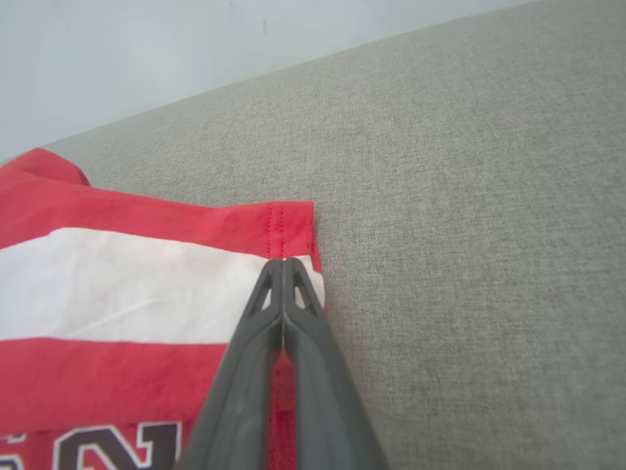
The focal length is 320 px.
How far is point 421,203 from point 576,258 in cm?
5.0

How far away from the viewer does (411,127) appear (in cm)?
15.2

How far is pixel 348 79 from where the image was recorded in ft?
0.64

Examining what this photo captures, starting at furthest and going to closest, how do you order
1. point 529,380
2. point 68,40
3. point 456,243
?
point 68,40 → point 456,243 → point 529,380

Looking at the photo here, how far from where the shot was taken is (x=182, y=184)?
0.16m

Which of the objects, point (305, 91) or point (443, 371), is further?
point (305, 91)

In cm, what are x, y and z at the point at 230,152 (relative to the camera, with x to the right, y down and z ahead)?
(-4.5, -4.5, 17.1)

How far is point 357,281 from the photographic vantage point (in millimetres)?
110

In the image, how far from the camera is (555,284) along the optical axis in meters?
0.10

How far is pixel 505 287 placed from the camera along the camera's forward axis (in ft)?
0.33

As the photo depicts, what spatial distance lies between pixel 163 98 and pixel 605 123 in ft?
1.64

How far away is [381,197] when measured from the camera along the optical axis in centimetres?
13.0

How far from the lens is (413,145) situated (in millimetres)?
144

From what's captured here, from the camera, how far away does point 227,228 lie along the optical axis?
123 mm

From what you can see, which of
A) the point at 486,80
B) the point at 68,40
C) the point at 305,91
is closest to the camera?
the point at 486,80

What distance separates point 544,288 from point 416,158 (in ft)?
0.22

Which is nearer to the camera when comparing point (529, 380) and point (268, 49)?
point (529, 380)

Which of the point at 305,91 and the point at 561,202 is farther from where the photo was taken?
the point at 305,91

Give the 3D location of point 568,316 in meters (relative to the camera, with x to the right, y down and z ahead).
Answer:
(0.071, 0.023, 0.092)

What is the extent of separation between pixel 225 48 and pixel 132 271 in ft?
1.29

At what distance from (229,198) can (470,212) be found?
0.327 feet

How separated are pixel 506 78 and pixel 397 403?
0.16 m

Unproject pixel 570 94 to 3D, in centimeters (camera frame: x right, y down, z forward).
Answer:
(11.4, -6.3, 14.5)
